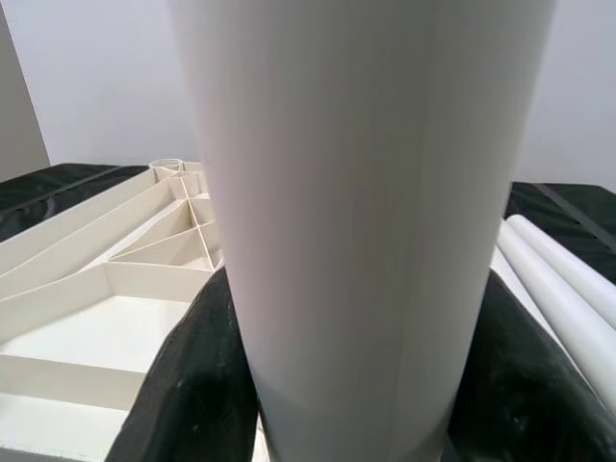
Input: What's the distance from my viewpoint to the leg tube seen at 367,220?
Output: Somewhere near 5.1 cm.
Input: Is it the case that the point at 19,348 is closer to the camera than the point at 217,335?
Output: No
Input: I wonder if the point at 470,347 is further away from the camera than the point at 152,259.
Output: No
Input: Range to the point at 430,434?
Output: It's roughly 6.2 cm from the lens.
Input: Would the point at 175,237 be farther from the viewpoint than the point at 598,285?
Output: Yes
